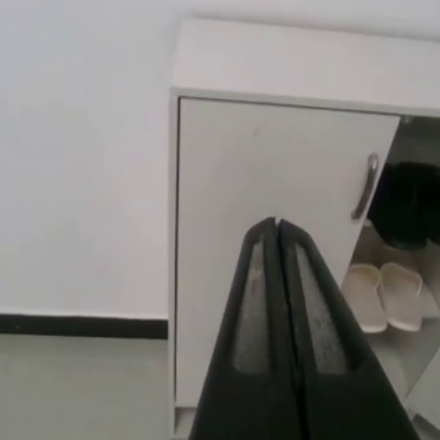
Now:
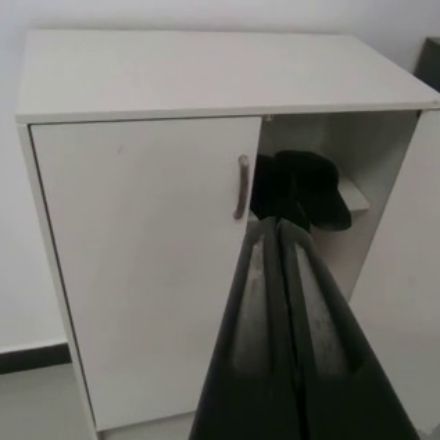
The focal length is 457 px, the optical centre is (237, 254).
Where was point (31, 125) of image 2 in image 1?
[181, 98]
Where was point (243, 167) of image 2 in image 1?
[371, 167]
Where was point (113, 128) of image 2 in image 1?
[255, 110]
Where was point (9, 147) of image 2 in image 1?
[144, 126]
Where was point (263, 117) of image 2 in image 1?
[401, 117]
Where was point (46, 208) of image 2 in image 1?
[178, 180]
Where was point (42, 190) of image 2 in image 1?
[178, 162]
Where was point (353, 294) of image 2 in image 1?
out of view
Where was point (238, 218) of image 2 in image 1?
[355, 218]
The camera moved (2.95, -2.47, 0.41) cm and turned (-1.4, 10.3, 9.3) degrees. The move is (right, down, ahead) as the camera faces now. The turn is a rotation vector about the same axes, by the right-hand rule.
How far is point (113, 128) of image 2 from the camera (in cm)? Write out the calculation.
Same point in image 1: (255, 110)
Lens distortion: small
Corrected for the turn = (255, 110) rotated by (1.4, -10.3, -9.3) degrees = (147, 101)
Shift in x = 147 − 113 = 34 px
Pixels from centre = 147 − 237 = -90 px
Depth = (focal length × move right − pixels from centre × move ahead) ÷ shift = (457 × 2.95 − (-90) × 0.41) ÷ 34 = (1348.15 − (-36.9)) ÷ 34 = 1385.05 ÷ 34 = 40.7 cm
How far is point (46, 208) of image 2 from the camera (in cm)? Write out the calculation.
Same point in image 1: (178, 180)
Lens distortion: small
Corrected for the turn = (178, 180) rotated by (1.4, -10.3, -9.3) degrees = (79, 183)
Shift in x = 79 − 46 = 33 px
Pixels from centre = 79 − 237 = -158 px
Depth = (focal length × move right − pixels from centre × move ahead) ÷ shift = (457 × 2.95 − (-158) × 0.41) ÷ 33 = (1348.15 − (-64.78)) ÷ 33 = 1412.93 ÷ 33 = 42.8 cm
